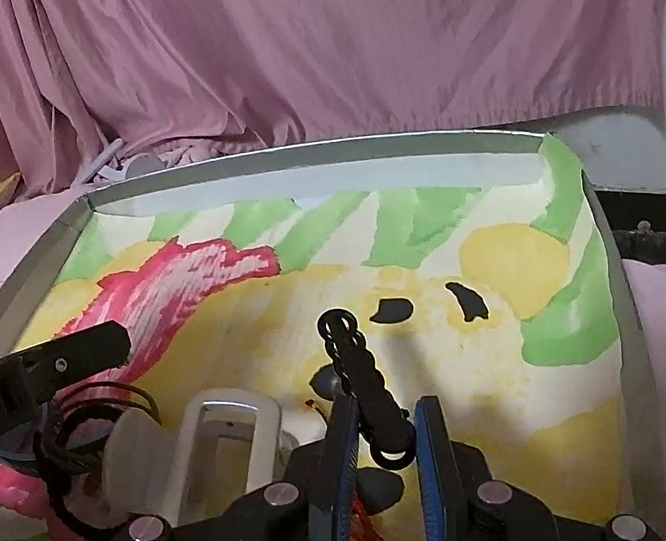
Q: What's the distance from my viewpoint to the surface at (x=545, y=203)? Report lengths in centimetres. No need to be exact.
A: Roughly 21 cm from the viewpoint.
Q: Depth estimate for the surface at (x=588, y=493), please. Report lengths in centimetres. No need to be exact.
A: Somewhere near 10 cm.
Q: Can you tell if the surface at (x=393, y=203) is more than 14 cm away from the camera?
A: Yep
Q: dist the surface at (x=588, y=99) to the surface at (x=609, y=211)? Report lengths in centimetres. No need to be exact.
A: It comes to 39 cm.
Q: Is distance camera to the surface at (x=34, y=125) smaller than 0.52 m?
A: Nope
